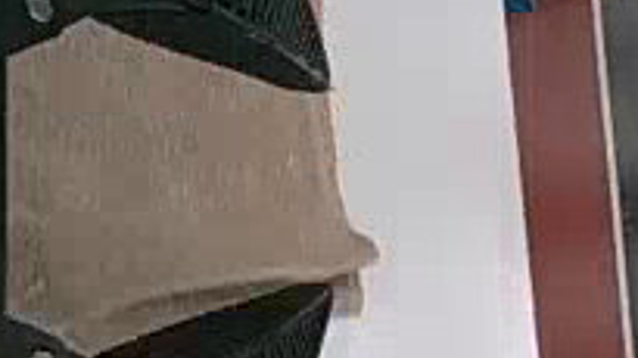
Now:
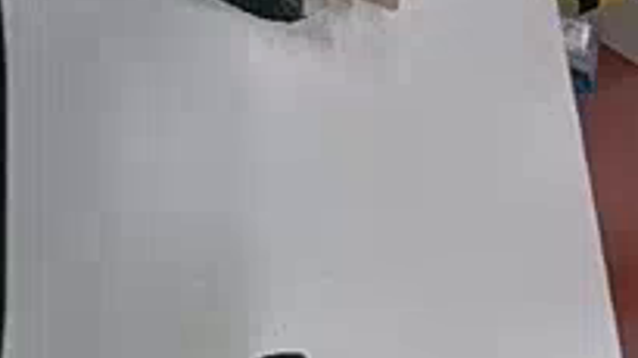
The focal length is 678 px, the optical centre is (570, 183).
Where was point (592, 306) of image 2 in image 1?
[508, 233]
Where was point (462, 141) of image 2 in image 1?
[393, 71]
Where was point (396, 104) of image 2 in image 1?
[331, 31]
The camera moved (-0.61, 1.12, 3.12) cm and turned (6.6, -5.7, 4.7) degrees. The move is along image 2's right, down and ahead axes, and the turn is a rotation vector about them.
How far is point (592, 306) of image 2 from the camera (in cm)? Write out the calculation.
Match in image 1: (508, 233)
Lens distortion: small
Without the rotation = (508, 233) rotated by (-6.6, 5.7, -4.7) degrees = (583, 314)
Disparity in x = 583 - 592 = -9 px, too small to triangulate
Depth: about 48.8 cm
